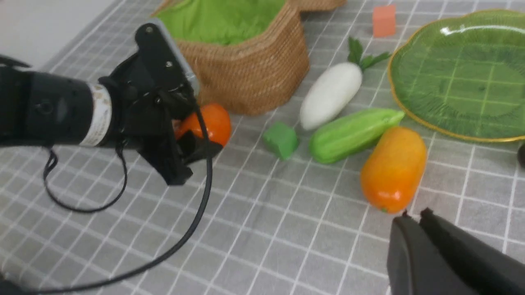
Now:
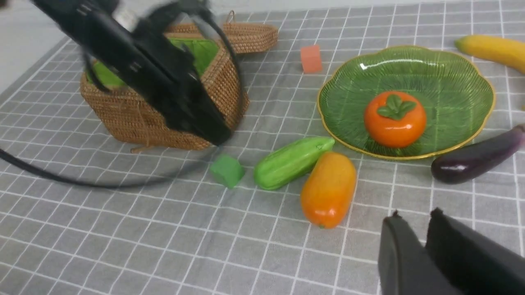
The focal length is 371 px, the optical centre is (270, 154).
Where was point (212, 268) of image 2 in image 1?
[259, 242]
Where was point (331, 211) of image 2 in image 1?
[396, 194]
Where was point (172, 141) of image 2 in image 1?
[226, 105]
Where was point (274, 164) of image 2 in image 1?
[333, 138]
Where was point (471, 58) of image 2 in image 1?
out of view
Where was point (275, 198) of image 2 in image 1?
[331, 174]
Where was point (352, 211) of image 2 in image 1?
[418, 196]
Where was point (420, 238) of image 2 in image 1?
[498, 235]
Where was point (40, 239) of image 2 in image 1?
[93, 193]
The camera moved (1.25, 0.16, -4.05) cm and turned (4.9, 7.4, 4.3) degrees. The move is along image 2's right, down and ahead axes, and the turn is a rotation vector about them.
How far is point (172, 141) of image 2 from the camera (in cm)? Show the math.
In image 1: (226, 105)
Lens distortion: small
With the camera's turn undone = (226, 105) rotated by (-4.9, -7.4, -4.3) degrees = (174, 142)
Disparity in x = 174 - 172 = 2 px, too small to triangulate
Depth by eye: about 62.9 cm
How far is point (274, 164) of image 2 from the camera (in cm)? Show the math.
In image 1: (333, 138)
Lens distortion: small
With the camera's turn undone = (333, 138) rotated by (-4.9, -7.4, -4.3) degrees = (284, 167)
Disparity in x = 284 - 274 = 10 px
Pixels from centre = 284 - 270 = 14 px
Depth = (focal length * move right - pixels from centre * move ahead) / disparity = (371 * 1.25 - 14 * (-4.05)) / 10 = (463.75 - (-56.7)) / 10 = 520.45 / 10 = 52.0 cm
